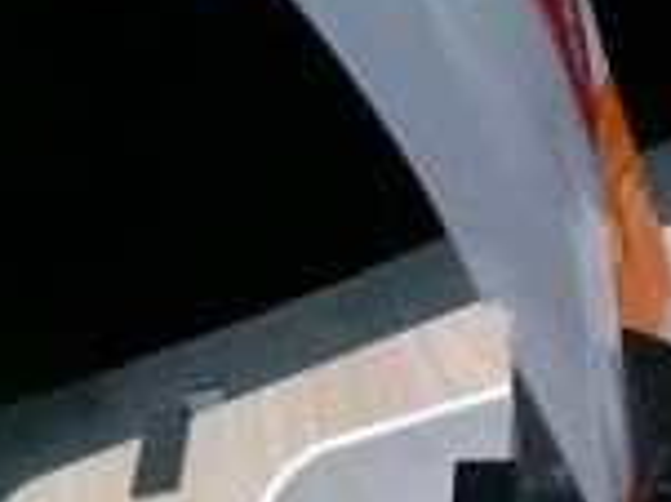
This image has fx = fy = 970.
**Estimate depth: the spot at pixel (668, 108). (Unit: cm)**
119.0 cm.

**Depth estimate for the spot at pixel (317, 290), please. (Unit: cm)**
127.5 cm.

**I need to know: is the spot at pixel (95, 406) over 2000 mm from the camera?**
No.

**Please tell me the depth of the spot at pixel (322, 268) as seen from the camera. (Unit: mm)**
1243 mm.

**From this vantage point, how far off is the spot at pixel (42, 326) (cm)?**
125.9 cm.

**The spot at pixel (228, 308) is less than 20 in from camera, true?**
No.

